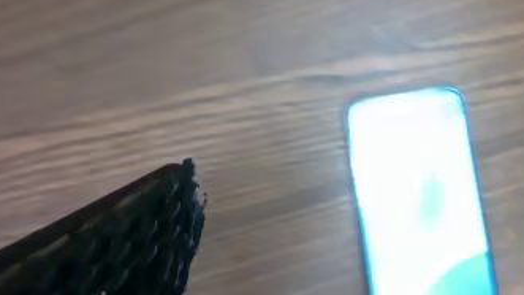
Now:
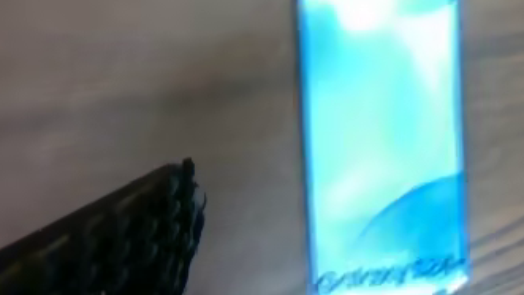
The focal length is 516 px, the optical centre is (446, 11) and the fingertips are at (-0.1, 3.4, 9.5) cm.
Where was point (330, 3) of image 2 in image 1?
[370, 125]
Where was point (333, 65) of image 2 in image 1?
[377, 172]
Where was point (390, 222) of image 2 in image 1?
out of view
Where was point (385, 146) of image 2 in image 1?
[425, 233]
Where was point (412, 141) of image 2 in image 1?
[445, 227]
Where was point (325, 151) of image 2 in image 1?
[378, 241]
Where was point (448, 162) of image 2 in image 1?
[477, 242]
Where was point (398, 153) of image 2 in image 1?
[435, 237]
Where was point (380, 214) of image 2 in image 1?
[429, 291]
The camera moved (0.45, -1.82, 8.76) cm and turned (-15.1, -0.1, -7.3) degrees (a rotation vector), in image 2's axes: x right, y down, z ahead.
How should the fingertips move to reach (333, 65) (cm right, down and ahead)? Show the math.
Same point in image 1: (377, 172)
Lens distortion: small
Corrected for the turn = (377, 172) rotated by (15.1, 0.1, 7.3) degrees = (370, 22)
Parallax in y = 22 − 65 = -43 px
Pixels from centre = 22 − 11 = 11 px
Depth = (focal length × move down − pixels from centre × move ahead) / parallax = (516 × (-1.82) − 11 × 8.76) / (-43) = (-939.12 − 96.36) / (-43) = -1035.48 / (-43) = 24.1 cm
Right of the camera = (x − centre x) × depth / focal length = (333 − 446) × 24.1 / 516 = -5.3 cm
Down from the camera = (y − centre y) × depth / focal length = (65 − 11) × 24.1 / 516 = 2.5 cm
Offset = (right, down, depth) − fingertips = (-5.3, 2.5, 24.1) − (-0.1, 3.4, 9.5) = (-5.2, -0.9, 14.6) cm
Between the fingers? no
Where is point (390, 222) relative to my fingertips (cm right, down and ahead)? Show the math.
Same point in image 1: out of view, so can't triangulate
Estimated depth ≈ 24.3 cm
Right of the camera = (x − centre x) × depth / focal length = (390 − 446) × 24.3 / 516 = -2.6 cm
Down from the camera = (y − centre y) × depth / focal length = (222 − 11) × 24.3 / 516 = 9.9 cm
Offset = (right, down, depth) − fingertips = (-2.6, 9.9, 24.3) − (-0.1, 3.4, 9.5) = (-2.5, 6.5, 14.8) cm
Between the fingers? no
